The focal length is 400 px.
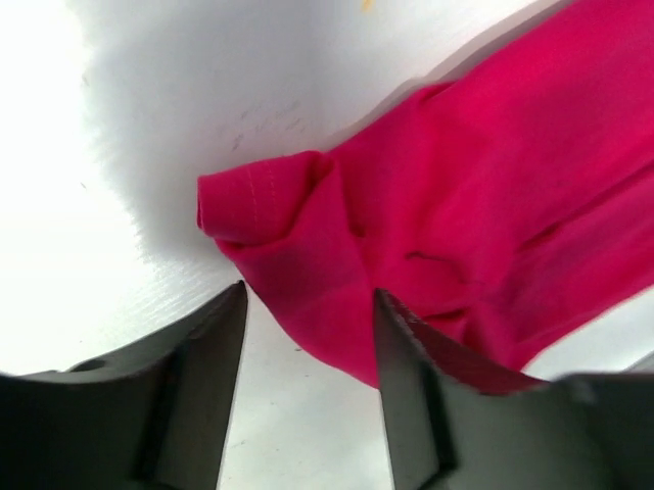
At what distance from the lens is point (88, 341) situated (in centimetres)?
15.7

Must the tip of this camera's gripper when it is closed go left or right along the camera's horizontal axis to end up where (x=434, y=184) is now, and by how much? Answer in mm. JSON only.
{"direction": "right", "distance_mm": 51}

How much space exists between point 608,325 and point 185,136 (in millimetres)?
334

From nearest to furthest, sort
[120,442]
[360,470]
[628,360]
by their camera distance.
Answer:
[120,442] < [360,470] < [628,360]

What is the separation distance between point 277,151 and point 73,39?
65 millimetres

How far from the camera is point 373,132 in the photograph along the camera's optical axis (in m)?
0.14

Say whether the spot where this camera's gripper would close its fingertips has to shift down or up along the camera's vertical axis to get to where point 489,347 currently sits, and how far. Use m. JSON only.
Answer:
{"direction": "down", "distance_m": 0.041}

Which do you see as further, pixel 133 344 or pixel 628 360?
pixel 628 360

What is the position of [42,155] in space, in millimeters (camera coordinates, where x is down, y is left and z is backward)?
(-27, 83, -116)

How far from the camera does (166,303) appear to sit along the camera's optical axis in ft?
0.52

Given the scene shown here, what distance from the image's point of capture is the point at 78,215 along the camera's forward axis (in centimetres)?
12.9

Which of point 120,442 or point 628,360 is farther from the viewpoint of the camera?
point 628,360

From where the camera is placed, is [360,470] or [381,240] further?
[360,470]

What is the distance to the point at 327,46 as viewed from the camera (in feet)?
0.41

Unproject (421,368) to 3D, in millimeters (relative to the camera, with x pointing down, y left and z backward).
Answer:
(24, -19, -78)

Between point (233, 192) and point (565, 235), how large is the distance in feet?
0.59

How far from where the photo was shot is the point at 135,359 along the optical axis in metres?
0.08

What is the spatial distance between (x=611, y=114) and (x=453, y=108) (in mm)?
86

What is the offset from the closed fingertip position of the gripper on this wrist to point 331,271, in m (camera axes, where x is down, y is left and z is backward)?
(-0.008, -0.008, -0.010)

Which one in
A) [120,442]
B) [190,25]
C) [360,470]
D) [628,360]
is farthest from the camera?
[628,360]

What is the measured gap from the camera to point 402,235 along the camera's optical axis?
0.570 feet

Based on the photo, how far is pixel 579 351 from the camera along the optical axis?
0.32m

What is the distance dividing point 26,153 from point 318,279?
0.333ft

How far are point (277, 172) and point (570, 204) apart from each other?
158mm

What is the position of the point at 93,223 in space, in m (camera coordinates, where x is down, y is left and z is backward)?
(-0.008, 0.077, -0.132)

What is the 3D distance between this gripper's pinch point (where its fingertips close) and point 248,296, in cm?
3.6

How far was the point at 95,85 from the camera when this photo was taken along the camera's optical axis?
0.362 ft
